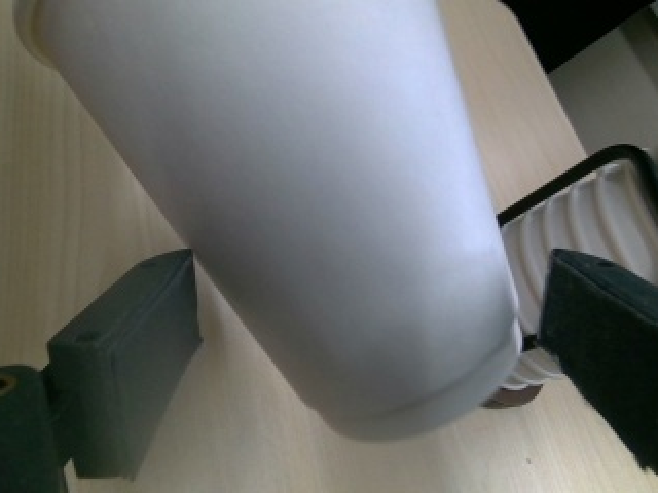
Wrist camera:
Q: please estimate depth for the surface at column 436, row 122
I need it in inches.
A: Roughly 3.3 in from the viewpoint.
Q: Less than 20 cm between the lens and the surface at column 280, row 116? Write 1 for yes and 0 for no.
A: 1
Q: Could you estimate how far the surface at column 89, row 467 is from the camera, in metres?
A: I'd say 0.068 m.
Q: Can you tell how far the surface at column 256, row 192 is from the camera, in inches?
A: That's 3.1 in.
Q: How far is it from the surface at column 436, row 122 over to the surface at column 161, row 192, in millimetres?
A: Just about 55 mm.
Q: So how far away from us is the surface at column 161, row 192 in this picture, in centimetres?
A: Approximately 8.8 cm.
